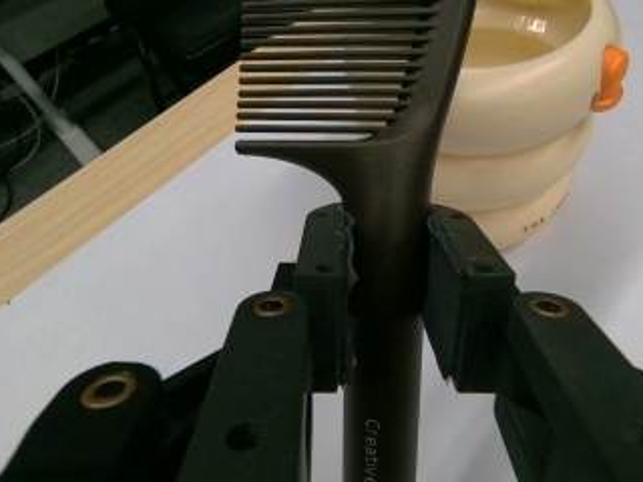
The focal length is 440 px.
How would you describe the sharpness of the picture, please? Slightly soft and a little grainy.
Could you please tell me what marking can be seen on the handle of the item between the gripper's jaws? Light-coloured lettering that begins with "Creativ" runs along the handle.
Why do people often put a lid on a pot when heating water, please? A lid keeps the heat in, so the water boils sooner.
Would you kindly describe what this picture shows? A black two-jawed gripper holds a dark comb upright over a white surface, with a cream-coloured rounded container with an orange detail behind it.
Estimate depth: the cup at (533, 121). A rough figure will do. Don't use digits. one hundred thirty-seven millimetres
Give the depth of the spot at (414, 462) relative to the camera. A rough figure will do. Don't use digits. one hundred thirteen millimetres
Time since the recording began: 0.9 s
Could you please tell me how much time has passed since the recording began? 0.9 seconds
